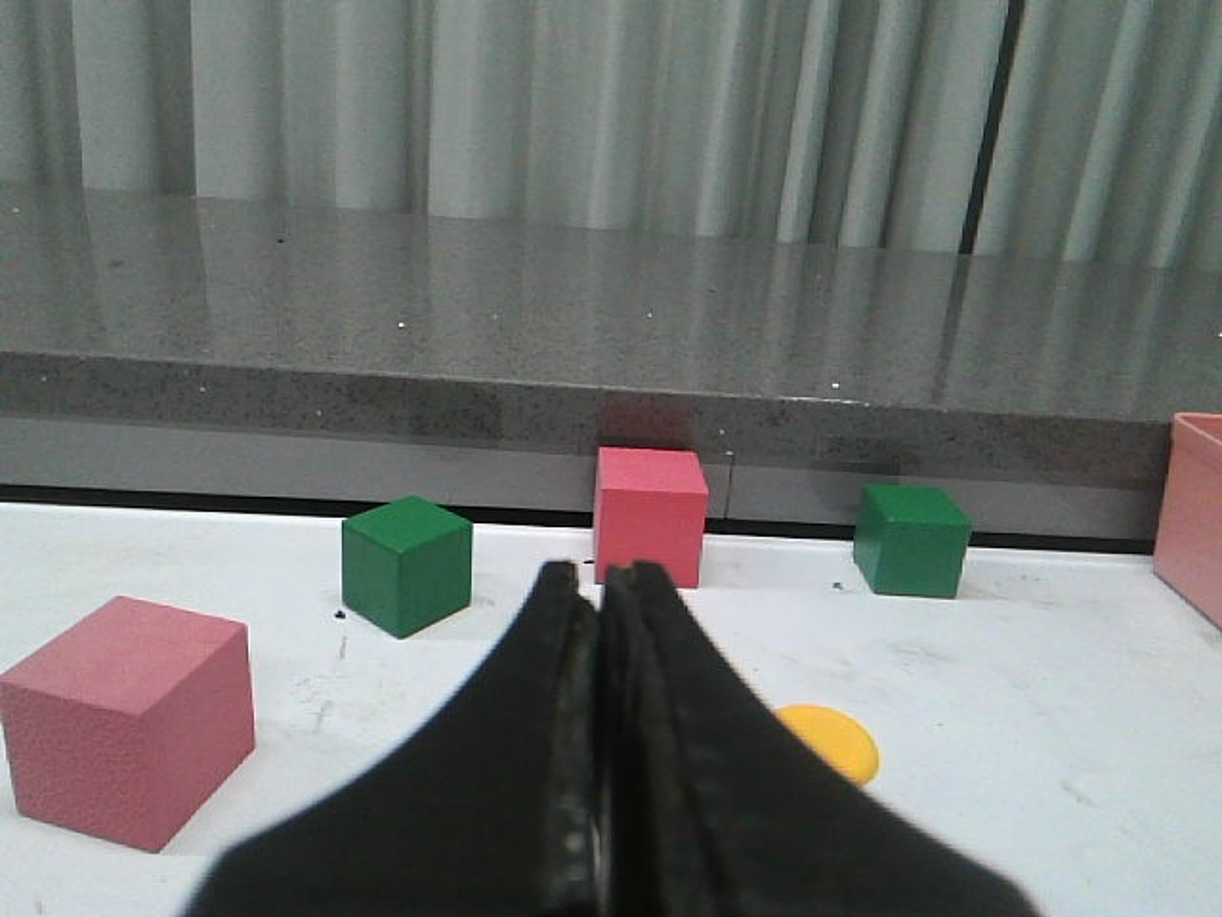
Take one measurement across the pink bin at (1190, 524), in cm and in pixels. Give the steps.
Actual size: about 10.9 cm
Opposite edges: (1187, 413), (1187, 598)
Size in the image = 598 - 413 = 185 px
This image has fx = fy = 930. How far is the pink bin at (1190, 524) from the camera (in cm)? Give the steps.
Distance = focal length * actual size / size in the image = 930 * 10.9 / 185 = 54.8 cm
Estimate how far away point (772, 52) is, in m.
1.13
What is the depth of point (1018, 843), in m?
0.37
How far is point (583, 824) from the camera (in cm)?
6.7
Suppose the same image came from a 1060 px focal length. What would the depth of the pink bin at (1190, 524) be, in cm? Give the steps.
Distance = focal length * actual size / size in the image = 1060 * 10.9 / 185 = 62.5 cm
